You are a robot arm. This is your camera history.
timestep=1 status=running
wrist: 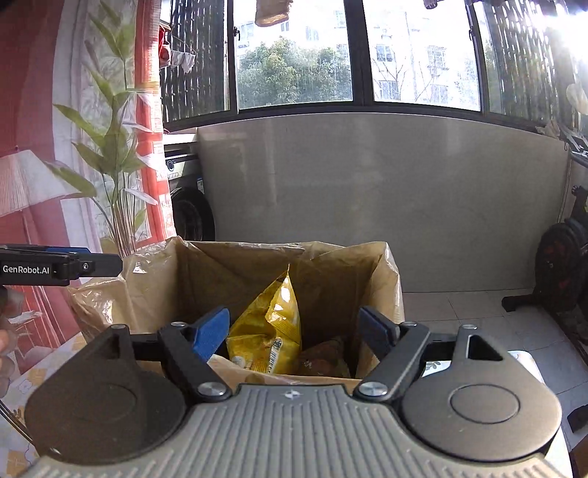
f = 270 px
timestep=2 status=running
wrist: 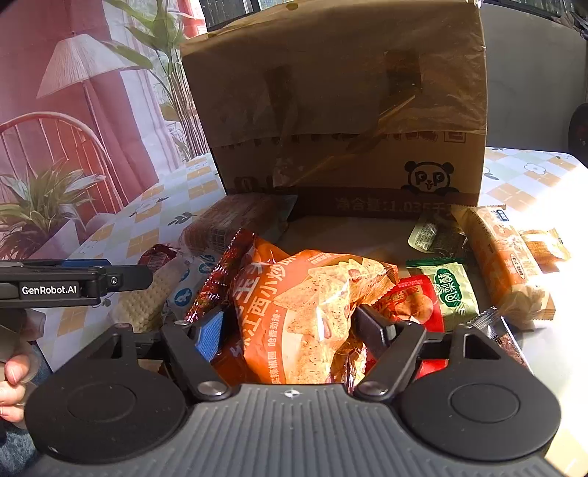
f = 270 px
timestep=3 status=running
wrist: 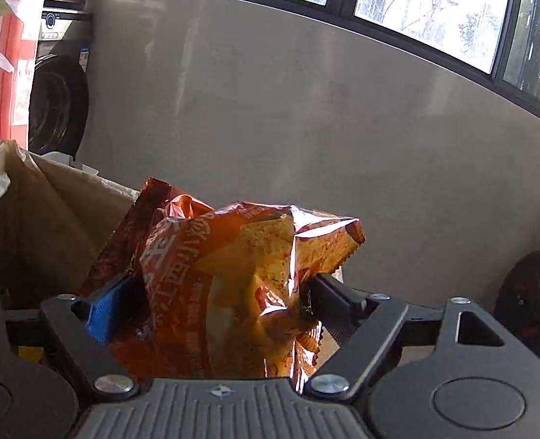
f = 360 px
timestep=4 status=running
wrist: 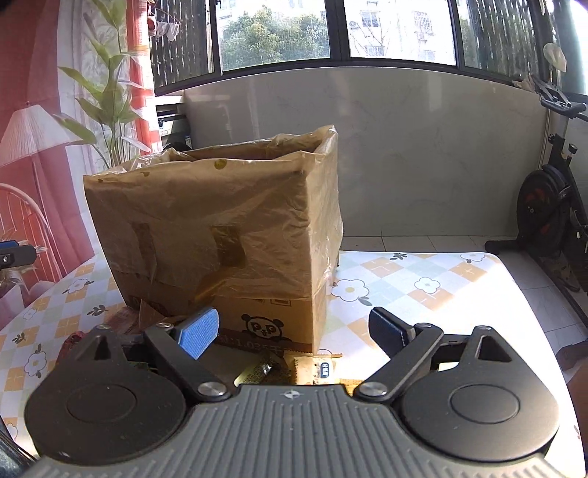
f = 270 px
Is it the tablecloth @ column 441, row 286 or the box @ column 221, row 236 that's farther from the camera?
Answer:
The tablecloth
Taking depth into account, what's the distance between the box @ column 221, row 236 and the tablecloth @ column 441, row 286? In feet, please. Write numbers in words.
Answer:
One foot
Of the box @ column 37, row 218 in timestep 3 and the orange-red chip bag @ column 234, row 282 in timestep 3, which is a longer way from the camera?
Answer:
The box
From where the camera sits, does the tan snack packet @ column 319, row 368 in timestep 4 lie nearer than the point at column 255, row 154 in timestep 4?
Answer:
Yes
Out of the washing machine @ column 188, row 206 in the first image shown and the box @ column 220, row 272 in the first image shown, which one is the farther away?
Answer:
The washing machine
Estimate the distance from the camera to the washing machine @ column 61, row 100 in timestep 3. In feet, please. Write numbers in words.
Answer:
Four feet
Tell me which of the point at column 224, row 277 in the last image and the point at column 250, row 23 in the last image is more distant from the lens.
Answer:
The point at column 250, row 23 in the last image
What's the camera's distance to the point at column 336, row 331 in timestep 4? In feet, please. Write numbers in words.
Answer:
One foot
